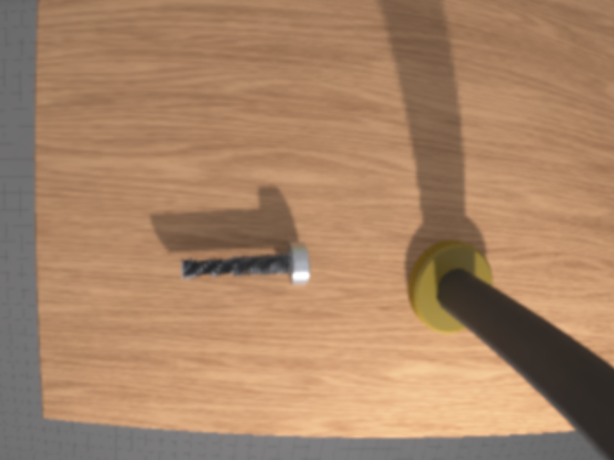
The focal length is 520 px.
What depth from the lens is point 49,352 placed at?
1.486ft

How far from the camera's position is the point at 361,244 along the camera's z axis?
1.627 ft

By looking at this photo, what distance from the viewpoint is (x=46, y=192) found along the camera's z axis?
1.404 ft

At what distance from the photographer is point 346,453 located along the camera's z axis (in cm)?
154.2

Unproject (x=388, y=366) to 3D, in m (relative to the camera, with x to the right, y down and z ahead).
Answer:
(0.088, 0.136, 0.525)

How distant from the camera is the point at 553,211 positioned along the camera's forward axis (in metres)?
0.535

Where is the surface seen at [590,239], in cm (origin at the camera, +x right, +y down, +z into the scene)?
(33.2, 0.1, 55.2)

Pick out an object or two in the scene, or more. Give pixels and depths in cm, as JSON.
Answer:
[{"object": "bolt", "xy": [255, 265], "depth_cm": 45.3}]

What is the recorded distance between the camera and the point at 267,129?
0.460 m

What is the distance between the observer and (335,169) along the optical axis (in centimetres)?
47.9

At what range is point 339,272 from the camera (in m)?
0.496
